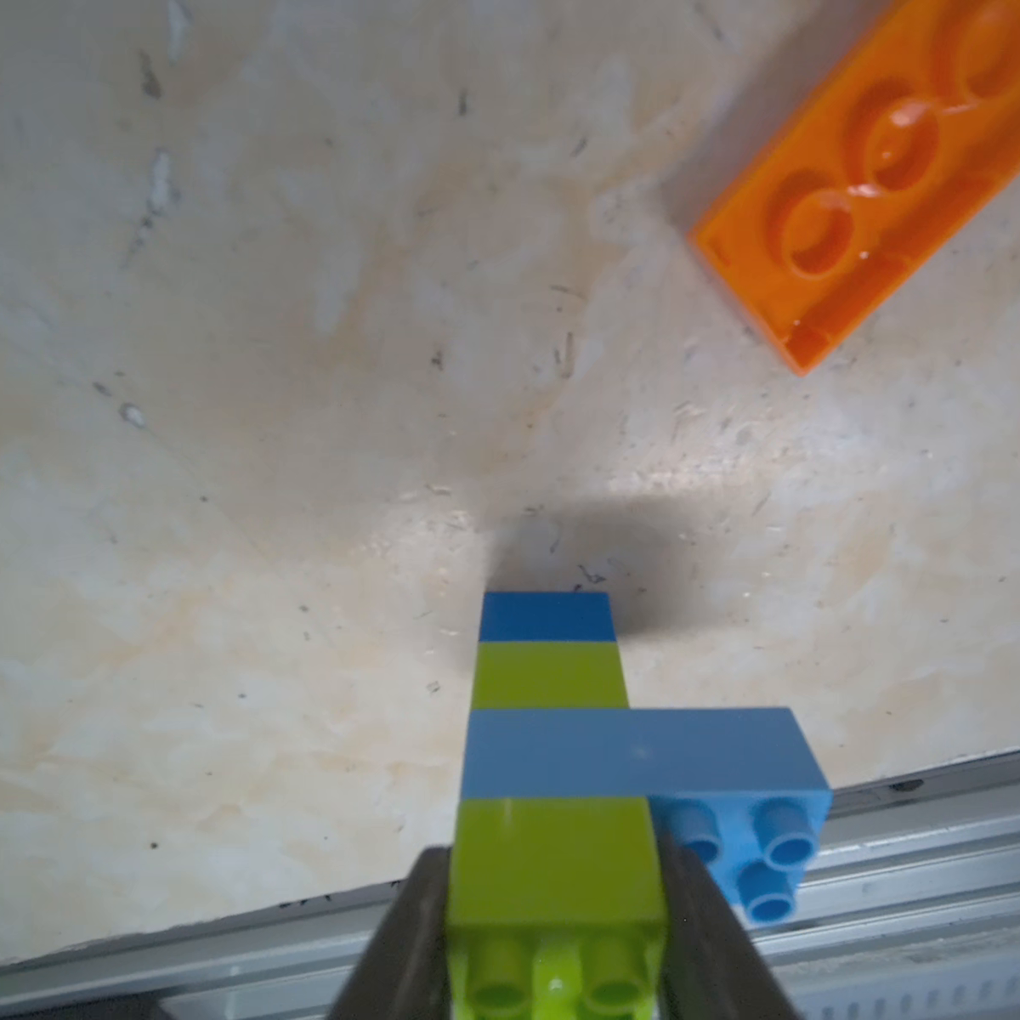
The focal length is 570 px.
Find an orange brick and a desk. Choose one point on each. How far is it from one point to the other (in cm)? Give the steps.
Orange brick: at (923, 176), depth ≈ 8.9 cm
Desk: at (58, 443), depth ≈ 11.6 cm
Offset in the image plane ≈ 16.1 cm
Depth offset = 11.6 - 8.9 = 2.7 cm
Straight-line distance = sqrt(offset in the image plane^2 + depth offset^2) = sqrt(16.1^2 + 2.7^2) = 16.3 cm
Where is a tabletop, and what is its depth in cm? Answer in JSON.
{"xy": [104, 396], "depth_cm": 11.2}
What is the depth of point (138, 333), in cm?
10.6
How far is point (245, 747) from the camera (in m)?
0.159
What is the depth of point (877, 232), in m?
0.094
